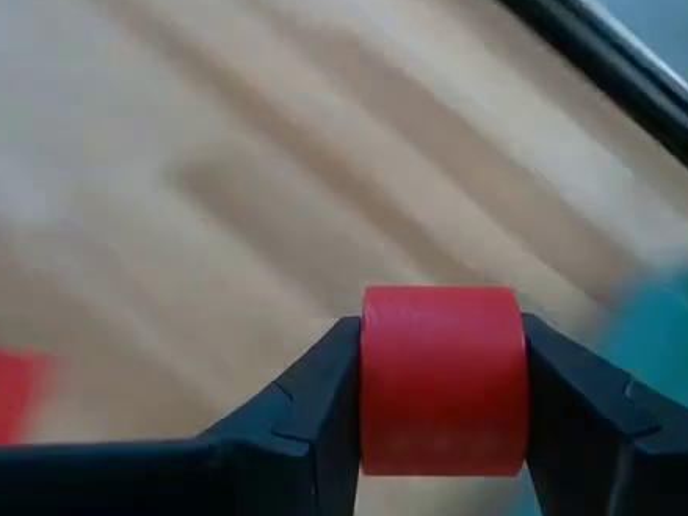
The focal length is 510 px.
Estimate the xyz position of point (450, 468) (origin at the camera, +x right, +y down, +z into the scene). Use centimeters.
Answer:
(1.9, 3.8, 9.1)

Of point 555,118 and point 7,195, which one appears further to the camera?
point 555,118

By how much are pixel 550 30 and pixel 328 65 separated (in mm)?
119

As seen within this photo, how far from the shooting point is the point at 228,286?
0.223 m

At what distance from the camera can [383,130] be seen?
0.242 meters

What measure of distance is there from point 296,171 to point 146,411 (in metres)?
0.118

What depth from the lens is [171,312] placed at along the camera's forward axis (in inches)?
8.64

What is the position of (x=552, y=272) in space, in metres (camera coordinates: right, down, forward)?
(0.102, 0.007, 0.240)

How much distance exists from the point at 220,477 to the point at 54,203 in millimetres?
218

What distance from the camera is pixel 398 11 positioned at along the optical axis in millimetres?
254

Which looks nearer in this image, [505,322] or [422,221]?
[505,322]

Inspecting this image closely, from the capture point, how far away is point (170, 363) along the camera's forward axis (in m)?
0.216

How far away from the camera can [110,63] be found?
0.233 metres

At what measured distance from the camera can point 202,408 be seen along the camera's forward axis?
0.215 metres

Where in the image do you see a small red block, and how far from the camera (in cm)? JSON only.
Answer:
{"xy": [442, 378], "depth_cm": 8.5}

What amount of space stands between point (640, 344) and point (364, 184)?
153 mm

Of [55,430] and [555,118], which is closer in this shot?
[55,430]

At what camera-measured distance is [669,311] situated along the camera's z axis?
239 millimetres
